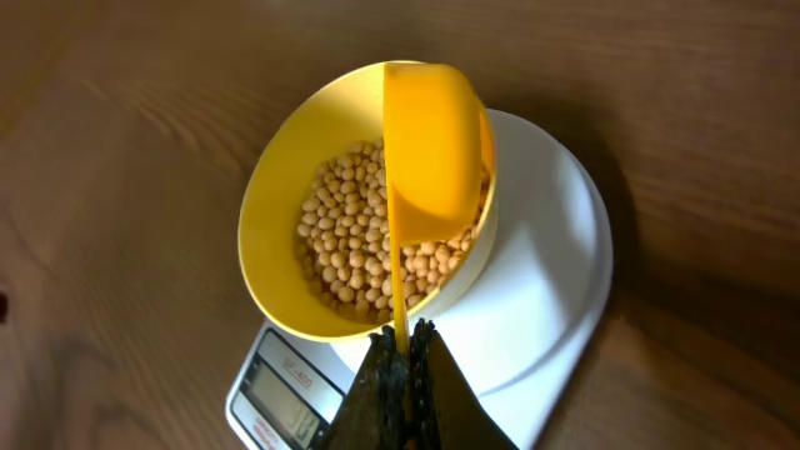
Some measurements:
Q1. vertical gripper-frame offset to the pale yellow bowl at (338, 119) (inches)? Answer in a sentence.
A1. In the end effector frame, the vertical misalignment between the approach axis and the pale yellow bowl is 1.4 in up.

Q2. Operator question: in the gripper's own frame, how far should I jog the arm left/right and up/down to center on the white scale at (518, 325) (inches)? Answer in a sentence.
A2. The in-plane displacement from the gripper axis to the white scale at (518, 325) amounts to 1.9 in right and 1.2 in down.

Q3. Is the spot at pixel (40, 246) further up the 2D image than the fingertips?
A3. Yes.

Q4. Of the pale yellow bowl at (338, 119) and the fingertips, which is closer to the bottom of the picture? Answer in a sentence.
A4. The fingertips are closer to the bottom edge than the pale yellow bowl at (338, 119).

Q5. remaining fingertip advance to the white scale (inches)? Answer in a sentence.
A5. The along-axis distance from the fingertips to the white scale works out to 2.2 in.

